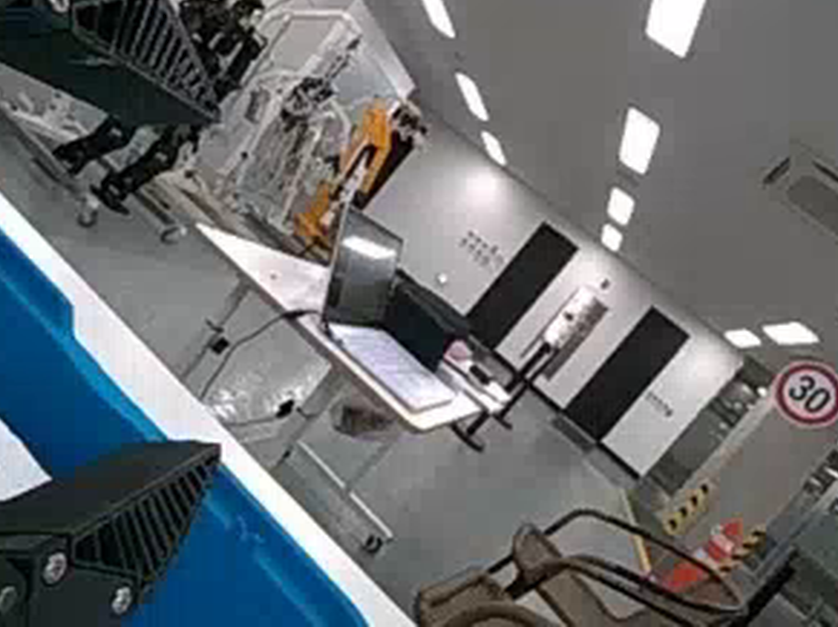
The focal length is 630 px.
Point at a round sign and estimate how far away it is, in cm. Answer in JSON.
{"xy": [807, 389], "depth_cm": 429.2}
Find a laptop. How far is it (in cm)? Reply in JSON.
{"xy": [370, 245], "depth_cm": 131.6}
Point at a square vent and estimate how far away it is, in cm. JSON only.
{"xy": [825, 194], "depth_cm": 375.4}
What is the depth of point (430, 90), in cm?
829.0
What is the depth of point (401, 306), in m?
1.484
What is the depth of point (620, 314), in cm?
895.8
